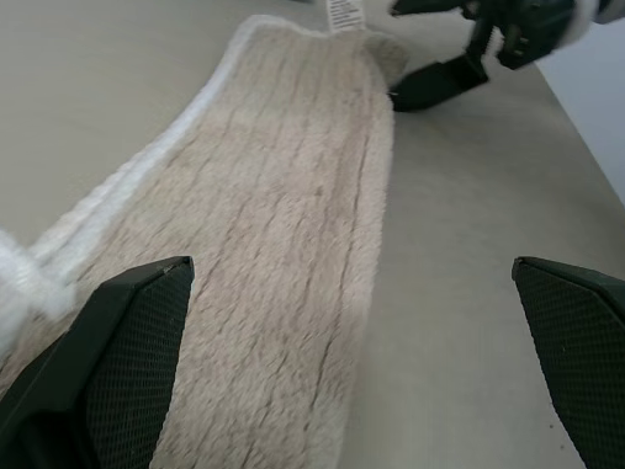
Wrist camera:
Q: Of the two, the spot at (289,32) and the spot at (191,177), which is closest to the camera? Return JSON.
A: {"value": "spot at (191,177)"}
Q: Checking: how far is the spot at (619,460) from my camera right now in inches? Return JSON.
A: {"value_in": 2.7}
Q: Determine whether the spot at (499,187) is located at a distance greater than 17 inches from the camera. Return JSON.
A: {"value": false}
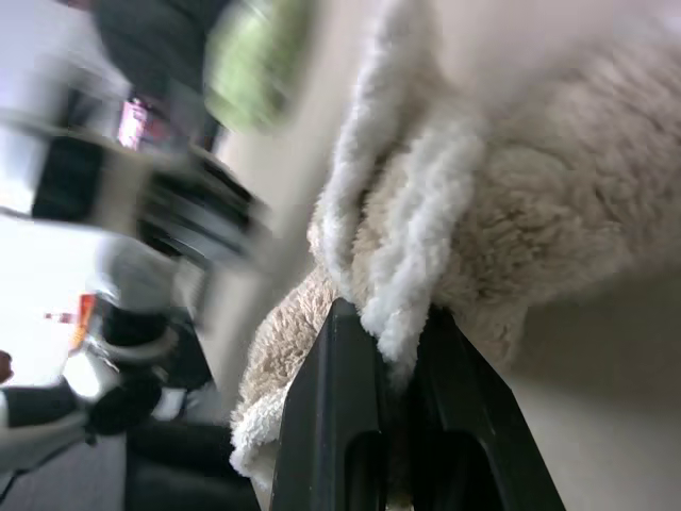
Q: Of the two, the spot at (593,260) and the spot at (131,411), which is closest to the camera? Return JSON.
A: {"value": "spot at (593,260)"}
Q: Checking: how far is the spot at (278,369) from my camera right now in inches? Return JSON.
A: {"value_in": 4.0}
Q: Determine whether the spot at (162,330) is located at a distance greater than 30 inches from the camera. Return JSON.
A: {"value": false}
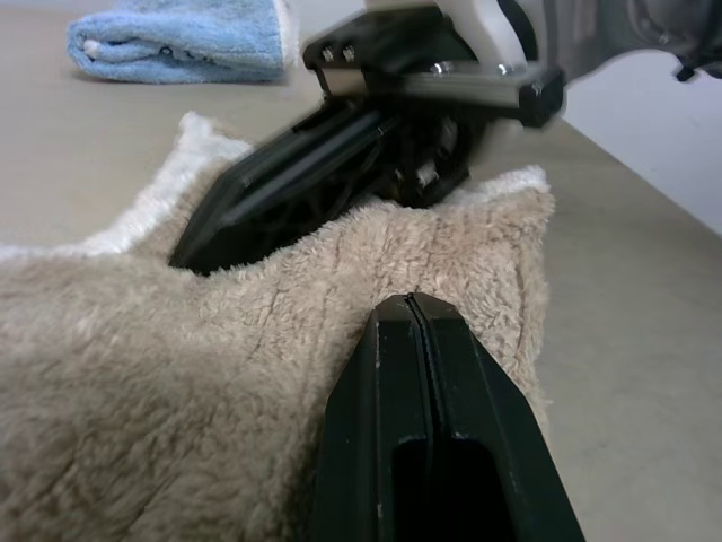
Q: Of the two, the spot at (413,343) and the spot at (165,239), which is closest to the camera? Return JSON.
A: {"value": "spot at (413,343)"}
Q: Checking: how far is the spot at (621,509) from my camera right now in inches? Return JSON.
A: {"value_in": 3.7}
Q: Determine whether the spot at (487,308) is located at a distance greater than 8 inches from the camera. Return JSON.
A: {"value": false}
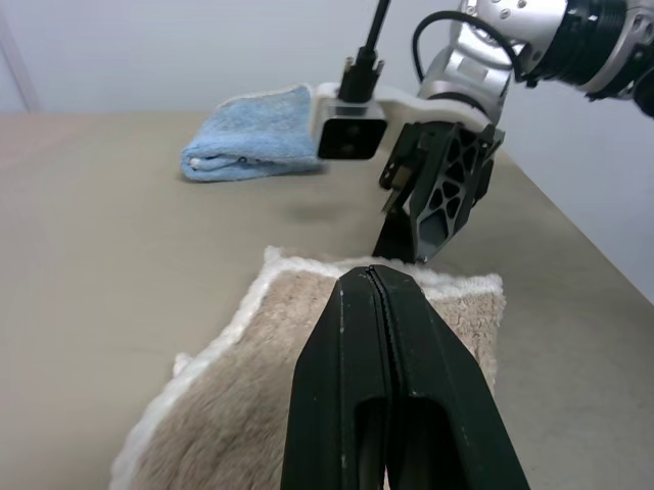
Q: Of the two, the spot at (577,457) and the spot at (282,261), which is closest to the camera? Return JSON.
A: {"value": "spot at (577,457)"}
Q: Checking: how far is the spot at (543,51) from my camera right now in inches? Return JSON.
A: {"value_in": 10.0}
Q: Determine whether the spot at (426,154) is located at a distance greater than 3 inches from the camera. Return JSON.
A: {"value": true}
